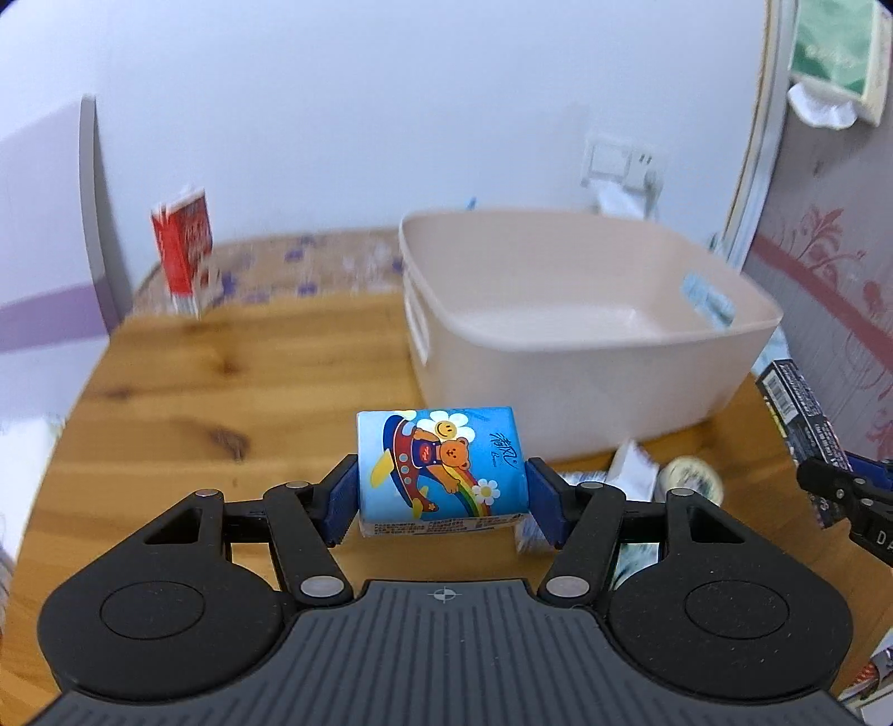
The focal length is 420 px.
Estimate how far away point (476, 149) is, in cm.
56.6
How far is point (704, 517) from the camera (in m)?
0.08
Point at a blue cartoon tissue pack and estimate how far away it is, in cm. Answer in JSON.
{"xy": [435, 472], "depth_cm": 13.7}
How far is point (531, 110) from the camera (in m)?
0.54
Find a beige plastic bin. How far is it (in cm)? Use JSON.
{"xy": [575, 321], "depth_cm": 42.6}
